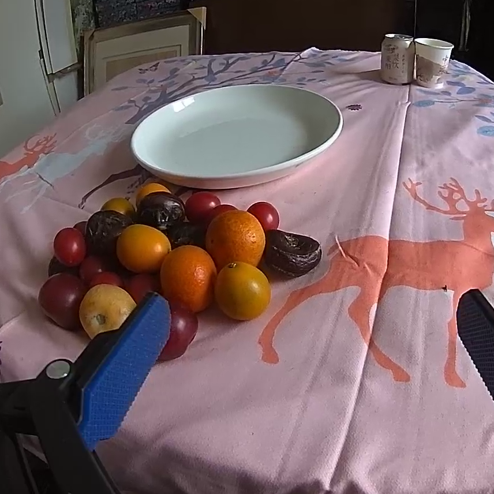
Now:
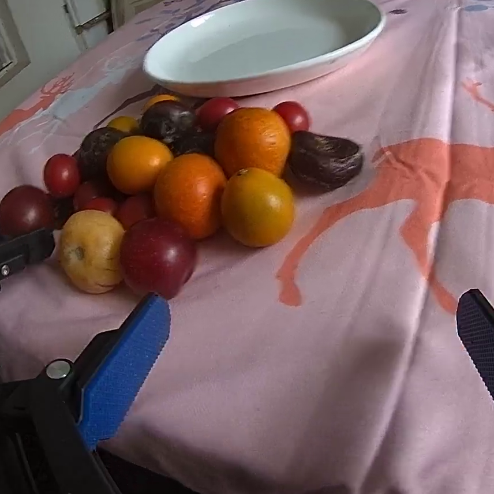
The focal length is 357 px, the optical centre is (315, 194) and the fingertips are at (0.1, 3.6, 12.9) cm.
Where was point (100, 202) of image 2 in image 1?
[108, 276]
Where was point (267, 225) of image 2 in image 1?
[251, 305]
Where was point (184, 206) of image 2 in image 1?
[188, 289]
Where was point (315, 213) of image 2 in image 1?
[284, 295]
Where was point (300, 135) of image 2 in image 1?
[273, 234]
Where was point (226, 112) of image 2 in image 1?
[210, 206]
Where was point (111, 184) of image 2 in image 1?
[120, 264]
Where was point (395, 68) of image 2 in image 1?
[348, 168]
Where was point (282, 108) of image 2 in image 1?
[256, 208]
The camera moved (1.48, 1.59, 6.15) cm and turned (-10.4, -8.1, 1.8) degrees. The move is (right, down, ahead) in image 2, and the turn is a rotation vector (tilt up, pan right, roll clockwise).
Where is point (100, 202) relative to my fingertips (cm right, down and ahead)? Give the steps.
Same point in image 1: (108, 276)
Lens distortion: large, but it has little effect on this depth
Without the rotation = (108, 276) rotated by (10.4, 8.1, -1.8) degrees = (176, 212)
Disparity in x = 176 - 100 = 76 px
Pixels from centre = 176 - 315 = -139 px
Depth = (focal length * move right - pixels from centre * move ahead) / disparity = (357 * 1.48 - (-139) * 6.15) / 76 = (528.36 - (-854.85)) / 76 = 1383.21 / 76 = 18.2 cm
Right of the camera ≈ -12.7 cm
Down from the camera ≈ 0.5 cm
From the fingertips = (right, down, depth) - fingertips = (-12.7, 0.5, 18.2) - (0.1, 3.6, 12.9) = (-12.8, -3.1, 5.3) cm
Would the fingertips close on that exact spot? no
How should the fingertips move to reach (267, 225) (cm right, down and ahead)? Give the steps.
Same point in image 1: (251, 305)
Lens distortion: too large to triangulate
Depth by eye ≈ 16.3 cm
Right of the camera = (x - centre x) * depth / focal length = (267 - 315) * 16.3 / 357 = -2.2 cm
Down from the camera = (y - centre y) * depth / focal length = (225 - 194) * 16.3 / 357 = 1.4 cm
From the fingertips = (right, down, depth) - fingertips = (-2.2, 1.4, 16.3) - (0.1, 3.6, 12.9) = (-2.3, -2.2, 3.4) cm
Would the fingertips close on that exact spot? no
